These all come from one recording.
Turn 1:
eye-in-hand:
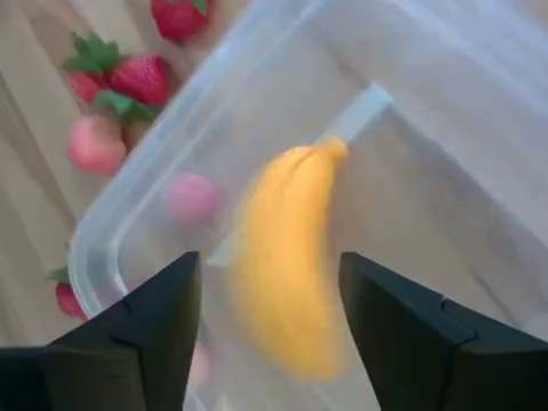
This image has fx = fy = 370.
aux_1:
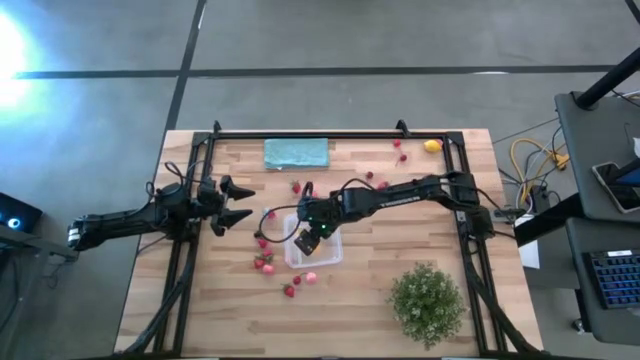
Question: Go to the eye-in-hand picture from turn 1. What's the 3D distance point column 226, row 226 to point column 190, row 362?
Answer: 4.3 in

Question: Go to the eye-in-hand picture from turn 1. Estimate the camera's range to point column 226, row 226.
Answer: 7.7 in

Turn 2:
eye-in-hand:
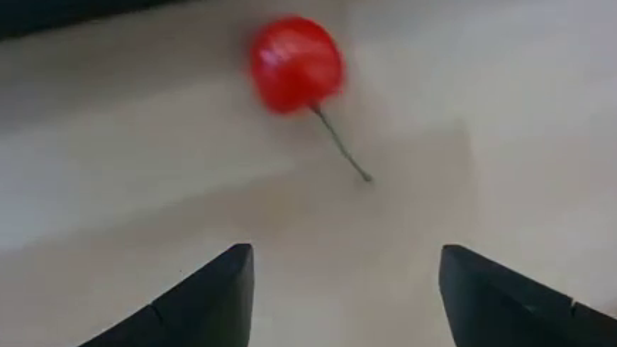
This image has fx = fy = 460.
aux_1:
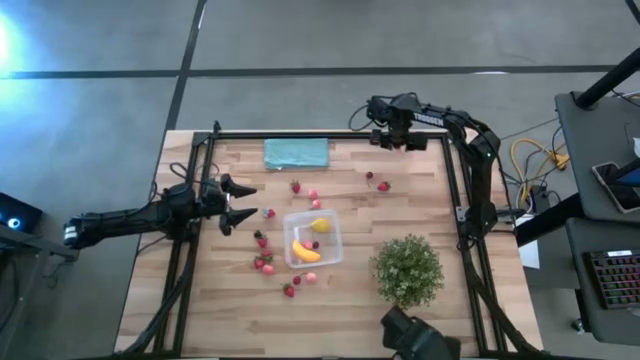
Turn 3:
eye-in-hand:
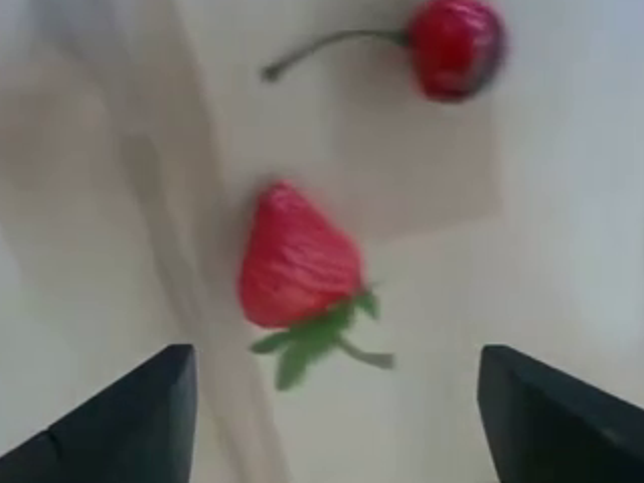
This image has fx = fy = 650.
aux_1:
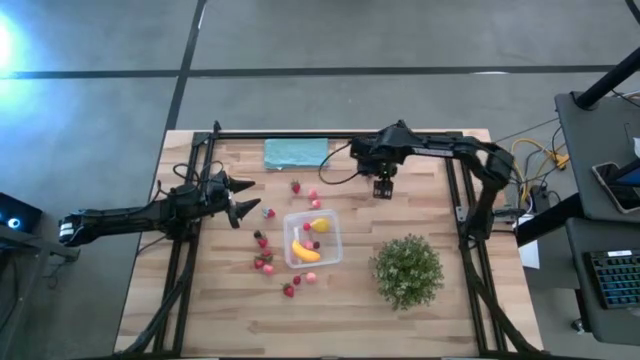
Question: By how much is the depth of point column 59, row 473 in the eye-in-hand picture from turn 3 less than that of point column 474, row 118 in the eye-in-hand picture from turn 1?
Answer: 3.7 in

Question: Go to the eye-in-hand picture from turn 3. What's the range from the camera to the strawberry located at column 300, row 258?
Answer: 7.0 in

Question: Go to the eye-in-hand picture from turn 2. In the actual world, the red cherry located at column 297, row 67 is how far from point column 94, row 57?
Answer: 2.2 in

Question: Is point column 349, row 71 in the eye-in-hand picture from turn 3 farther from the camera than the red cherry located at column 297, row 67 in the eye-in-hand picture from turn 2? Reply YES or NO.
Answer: YES

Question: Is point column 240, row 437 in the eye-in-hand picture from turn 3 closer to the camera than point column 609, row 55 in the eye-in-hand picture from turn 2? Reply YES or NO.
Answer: NO

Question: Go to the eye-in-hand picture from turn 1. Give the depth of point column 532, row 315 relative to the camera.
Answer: 6.0 in

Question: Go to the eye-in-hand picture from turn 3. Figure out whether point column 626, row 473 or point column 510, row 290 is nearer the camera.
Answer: point column 626, row 473

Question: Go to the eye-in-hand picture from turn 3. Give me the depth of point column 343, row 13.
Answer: 6.1 in

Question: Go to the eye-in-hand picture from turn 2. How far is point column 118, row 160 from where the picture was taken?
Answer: 5.2 in

